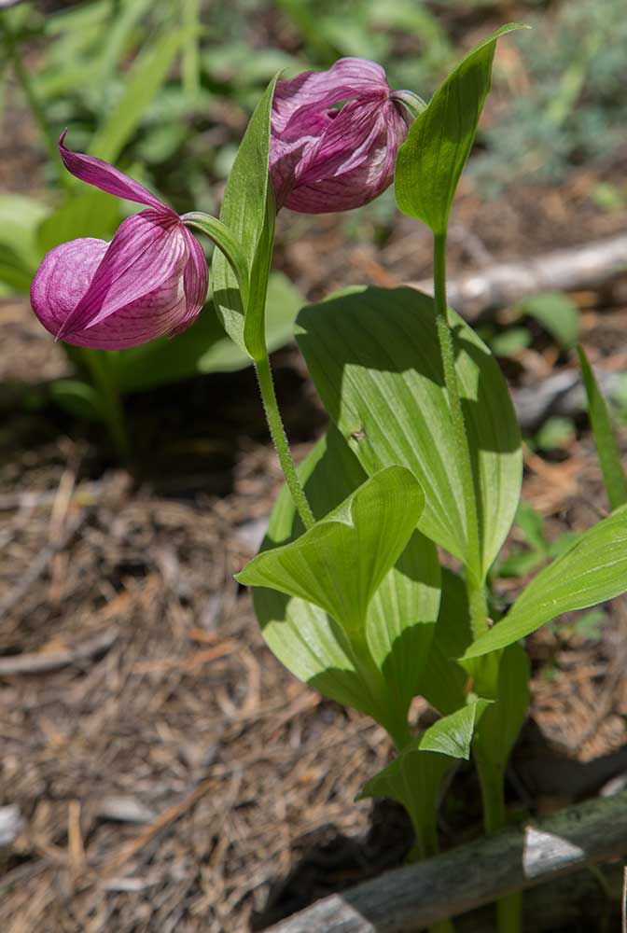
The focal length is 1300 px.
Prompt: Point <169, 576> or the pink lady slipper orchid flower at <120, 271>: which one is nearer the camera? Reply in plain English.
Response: Between the pink lady slipper orchid flower at <120, 271> and point <169, 576>, the nearer to the camera turns out to be the pink lady slipper orchid flower at <120, 271>.

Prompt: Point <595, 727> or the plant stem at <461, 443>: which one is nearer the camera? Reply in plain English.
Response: Between the plant stem at <461, 443> and point <595, 727>, the nearer to the camera turns out to be the plant stem at <461, 443>.

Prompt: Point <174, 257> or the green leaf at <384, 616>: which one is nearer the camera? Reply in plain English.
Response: Between the green leaf at <384, 616> and point <174, 257>, the nearer to the camera turns out to be point <174, 257>.

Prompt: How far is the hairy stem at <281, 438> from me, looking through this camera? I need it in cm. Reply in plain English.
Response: As far as I can tell, the hairy stem at <281, 438> is 46.5 cm from the camera.

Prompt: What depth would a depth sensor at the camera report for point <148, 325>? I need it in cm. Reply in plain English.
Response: Along the camera's viewing axis, point <148, 325> is 42.2 cm out.

